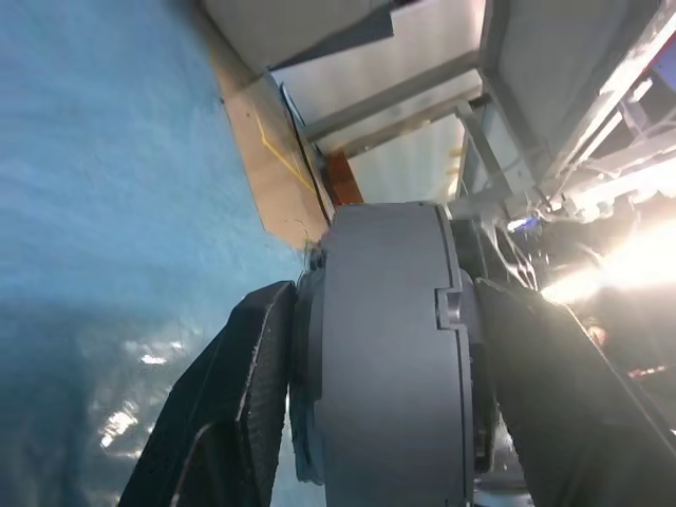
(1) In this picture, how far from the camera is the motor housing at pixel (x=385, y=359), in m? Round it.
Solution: 0.08 metres
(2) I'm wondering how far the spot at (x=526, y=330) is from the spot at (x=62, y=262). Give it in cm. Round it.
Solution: 16 centimetres
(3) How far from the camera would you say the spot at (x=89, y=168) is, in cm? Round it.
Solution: 19 centimetres
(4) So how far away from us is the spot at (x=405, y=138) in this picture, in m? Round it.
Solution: 1.07 metres
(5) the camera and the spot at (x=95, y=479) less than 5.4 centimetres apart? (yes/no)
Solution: no
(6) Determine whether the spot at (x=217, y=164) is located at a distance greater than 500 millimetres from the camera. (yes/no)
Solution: no
